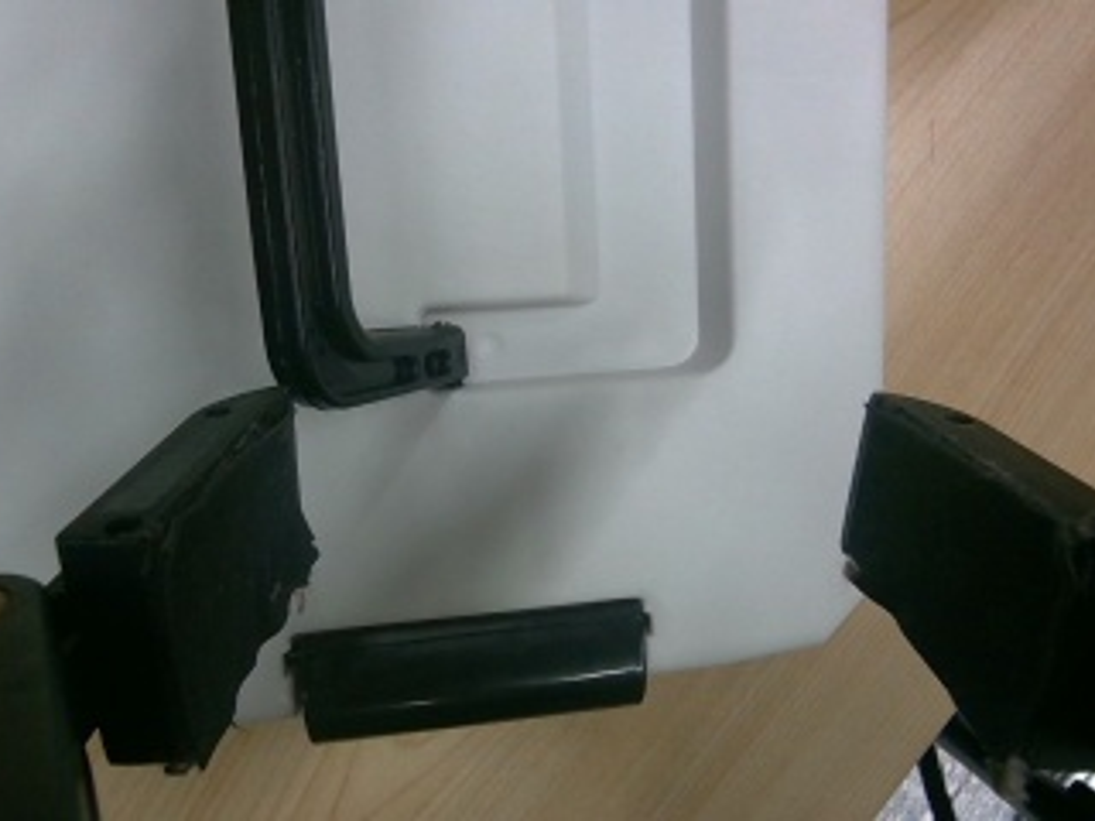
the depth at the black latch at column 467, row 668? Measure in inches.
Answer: Roughly 5.7 in.
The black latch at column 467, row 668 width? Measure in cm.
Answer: Somewhere near 2.1 cm.
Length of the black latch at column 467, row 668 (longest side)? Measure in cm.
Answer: It comes to about 6.9 cm.
